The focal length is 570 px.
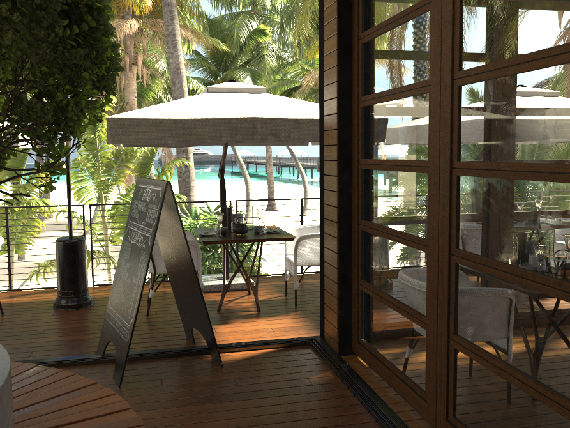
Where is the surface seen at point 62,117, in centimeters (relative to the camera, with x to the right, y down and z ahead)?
(-56, -24, 141)

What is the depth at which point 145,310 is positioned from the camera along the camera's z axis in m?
5.71

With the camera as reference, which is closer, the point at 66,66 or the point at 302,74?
the point at 66,66

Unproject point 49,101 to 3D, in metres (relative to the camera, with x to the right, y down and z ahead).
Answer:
(-0.56, -0.27, 1.32)

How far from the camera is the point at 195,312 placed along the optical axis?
14.3ft

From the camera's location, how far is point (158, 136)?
4.52 meters

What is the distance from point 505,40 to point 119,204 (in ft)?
17.0

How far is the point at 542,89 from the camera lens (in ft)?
7.48

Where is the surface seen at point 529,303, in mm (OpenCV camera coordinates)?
(1026, 373, 2415)

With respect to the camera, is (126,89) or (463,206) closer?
(463,206)

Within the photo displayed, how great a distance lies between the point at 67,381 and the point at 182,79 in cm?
1071

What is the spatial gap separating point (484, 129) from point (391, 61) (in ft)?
3.72

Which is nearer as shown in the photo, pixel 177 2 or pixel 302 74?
pixel 177 2

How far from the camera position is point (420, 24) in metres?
3.23

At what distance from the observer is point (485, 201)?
2689 millimetres

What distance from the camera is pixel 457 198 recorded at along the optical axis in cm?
292

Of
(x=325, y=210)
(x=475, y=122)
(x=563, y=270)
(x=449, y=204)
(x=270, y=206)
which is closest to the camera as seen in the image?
(x=563, y=270)

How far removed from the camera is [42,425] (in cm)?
221

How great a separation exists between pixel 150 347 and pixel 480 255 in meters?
2.92

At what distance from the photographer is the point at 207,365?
4240mm

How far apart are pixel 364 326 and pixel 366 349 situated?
16 centimetres

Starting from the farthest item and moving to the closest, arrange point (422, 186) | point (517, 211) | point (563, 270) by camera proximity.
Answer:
1. point (422, 186)
2. point (517, 211)
3. point (563, 270)

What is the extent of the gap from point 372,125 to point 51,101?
2890mm
